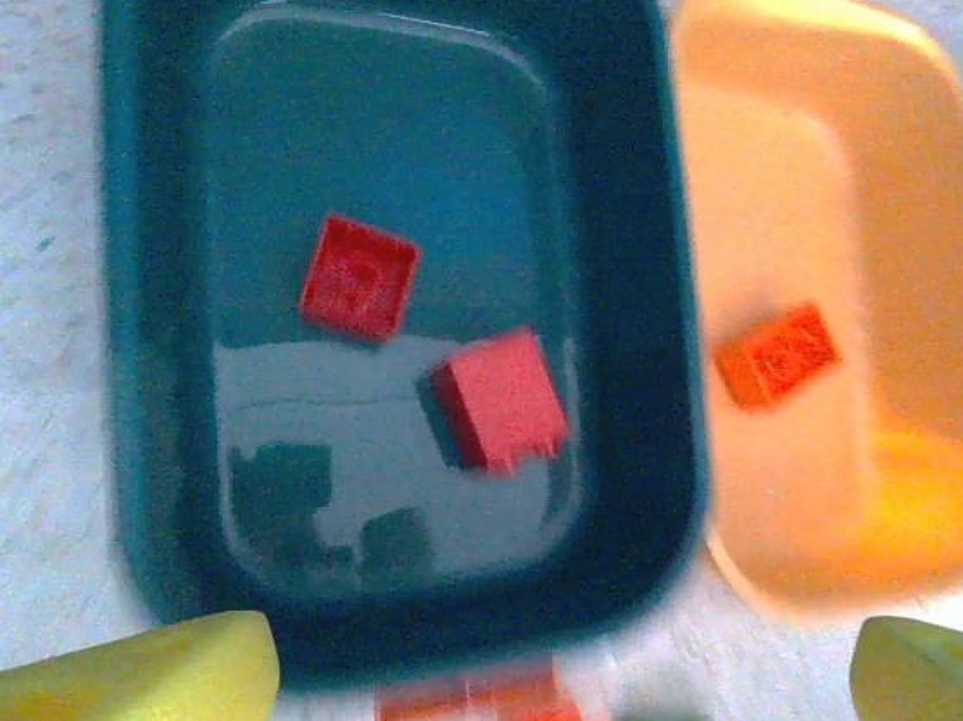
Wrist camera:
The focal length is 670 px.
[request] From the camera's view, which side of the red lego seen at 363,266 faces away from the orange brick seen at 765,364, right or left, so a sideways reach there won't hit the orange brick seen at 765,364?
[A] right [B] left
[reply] B
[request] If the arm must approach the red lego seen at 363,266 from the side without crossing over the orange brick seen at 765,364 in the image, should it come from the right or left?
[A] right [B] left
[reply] B
